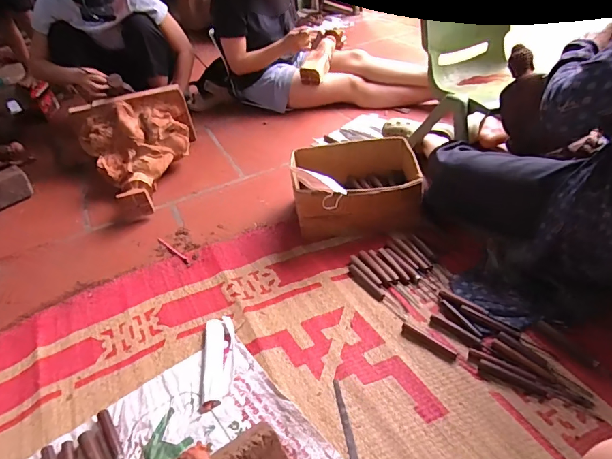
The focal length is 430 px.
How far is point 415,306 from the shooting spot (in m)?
0.931

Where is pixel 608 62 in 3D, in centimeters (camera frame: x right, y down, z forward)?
(47.5, -26.1, 67.0)

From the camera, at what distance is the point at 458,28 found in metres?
1.203

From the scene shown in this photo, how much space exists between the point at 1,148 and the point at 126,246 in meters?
0.700

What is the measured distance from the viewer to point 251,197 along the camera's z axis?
1.367m

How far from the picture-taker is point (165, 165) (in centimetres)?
143.5

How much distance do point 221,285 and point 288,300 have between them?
0.592 ft

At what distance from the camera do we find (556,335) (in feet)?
2.684

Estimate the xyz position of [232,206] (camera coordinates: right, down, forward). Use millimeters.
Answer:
(-229, -71, 1338)

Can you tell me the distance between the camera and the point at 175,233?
4.112ft

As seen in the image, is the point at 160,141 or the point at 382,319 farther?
the point at 160,141

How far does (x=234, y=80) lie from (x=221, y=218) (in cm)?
89.2

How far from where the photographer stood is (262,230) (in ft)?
3.942

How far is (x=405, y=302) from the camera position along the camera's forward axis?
3.092ft

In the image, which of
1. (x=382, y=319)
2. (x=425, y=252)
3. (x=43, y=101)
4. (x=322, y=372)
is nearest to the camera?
(x=322, y=372)

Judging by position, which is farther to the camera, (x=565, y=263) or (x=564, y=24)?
(x=564, y=24)

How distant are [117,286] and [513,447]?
0.935 m

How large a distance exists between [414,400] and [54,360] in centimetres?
75.4

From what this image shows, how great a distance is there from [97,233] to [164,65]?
33.84 inches

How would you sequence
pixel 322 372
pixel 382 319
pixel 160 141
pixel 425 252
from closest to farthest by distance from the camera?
pixel 322 372, pixel 382 319, pixel 425 252, pixel 160 141

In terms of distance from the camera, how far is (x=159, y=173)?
1411 millimetres

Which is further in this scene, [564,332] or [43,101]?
[43,101]

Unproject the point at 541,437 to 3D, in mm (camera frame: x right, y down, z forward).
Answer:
(384, 339, 697)
